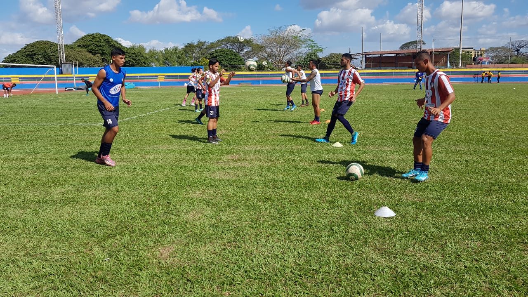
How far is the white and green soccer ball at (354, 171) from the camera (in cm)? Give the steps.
Edge pixels: (345, 171), (364, 171)
Actual size: about 28.6 cm
Apparent size = 364 - 345 = 19 px
Focal length: about 370 px
Distance = focal length * actual size / apparent size = 370 * 28.6 / 19 = 556.9 cm
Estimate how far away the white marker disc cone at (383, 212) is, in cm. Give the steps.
Edge pixels: (374, 213), (395, 213)
Actual size: about 25.3 cm
Apparent size = 395 - 374 = 21 px
Distance = focal length * actual size / apparent size = 370 * 25.3 / 21 = 445.8 cm
